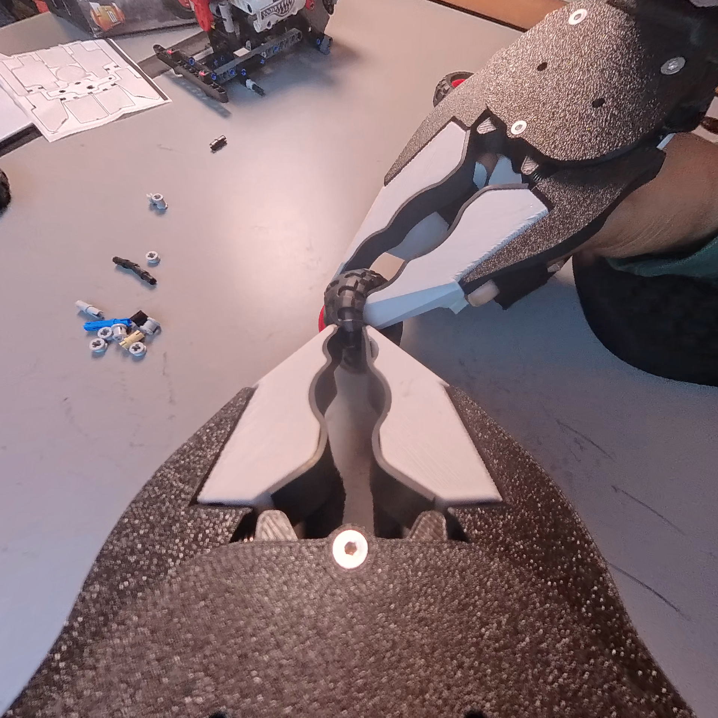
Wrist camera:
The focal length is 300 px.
**In terms of depth, which comes first from the camera: pixel (386, 438) or pixel (353, 424)?**
pixel (386, 438)

**Tell me how far into the scene pixel (343, 699) sits, measured from the camera. Measure in centimetres.**
3.8

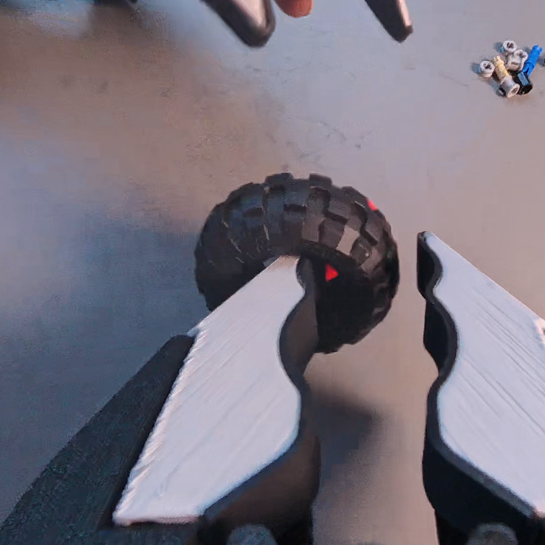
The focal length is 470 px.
**In terms of depth, which comes first from the camera: pixel (447, 3) or pixel (222, 141)?**
pixel (222, 141)

**Tell me how far into the scene pixel (490, 360) sits, measured from the camera. Measure in centimetres.**
8.0

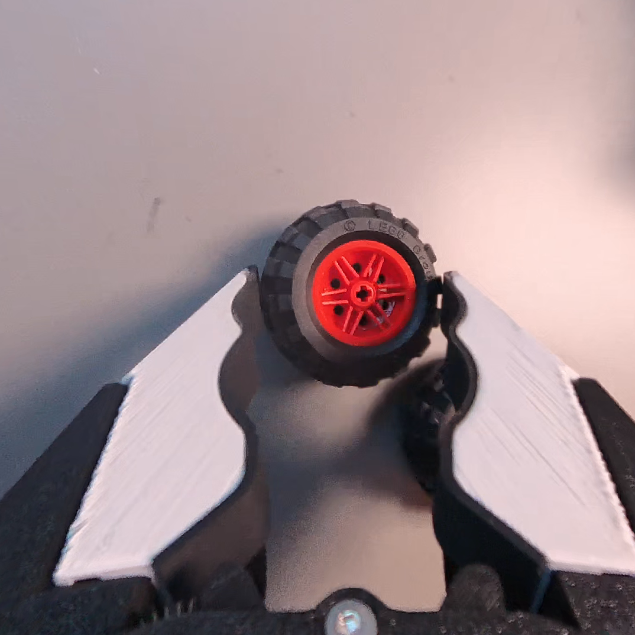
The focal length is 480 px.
**In terms of depth, which comes first from the camera: pixel (187, 350) or pixel (31, 525)?**
pixel (31, 525)

**Tell me how far into the scene pixel (360, 260) sits, measured from the camera. Measure in centimetres.**
13.9

